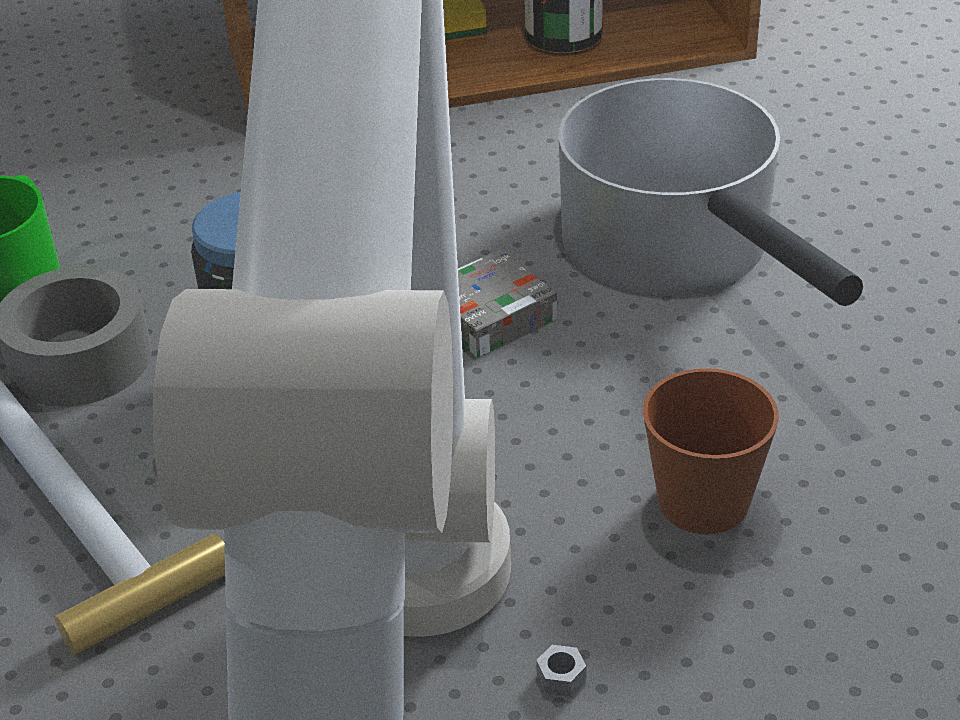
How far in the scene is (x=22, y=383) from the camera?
3.726 ft

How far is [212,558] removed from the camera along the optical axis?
3.228 feet

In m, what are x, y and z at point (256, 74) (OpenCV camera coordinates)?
(-0.085, -0.109, 0.597)

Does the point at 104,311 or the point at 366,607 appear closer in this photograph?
the point at 366,607

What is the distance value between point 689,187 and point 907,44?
1.092 feet

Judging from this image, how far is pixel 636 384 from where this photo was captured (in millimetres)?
1132

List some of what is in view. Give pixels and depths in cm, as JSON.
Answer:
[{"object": "box", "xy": [501, 302], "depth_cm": 116.8}, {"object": "hammer", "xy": [104, 542], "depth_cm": 99.5}]

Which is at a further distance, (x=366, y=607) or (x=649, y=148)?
(x=649, y=148)

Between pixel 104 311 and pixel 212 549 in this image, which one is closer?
pixel 212 549

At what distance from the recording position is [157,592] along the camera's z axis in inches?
38.05

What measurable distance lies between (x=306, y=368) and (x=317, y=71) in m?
0.125

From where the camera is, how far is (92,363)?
44.01 inches

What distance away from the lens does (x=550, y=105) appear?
143.5 cm

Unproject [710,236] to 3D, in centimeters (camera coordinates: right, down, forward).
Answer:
(17.3, -9.3, 117.7)

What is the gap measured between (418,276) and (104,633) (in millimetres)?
318

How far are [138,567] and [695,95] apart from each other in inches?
23.60

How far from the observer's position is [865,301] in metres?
1.196

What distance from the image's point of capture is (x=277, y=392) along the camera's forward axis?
1.695 feet
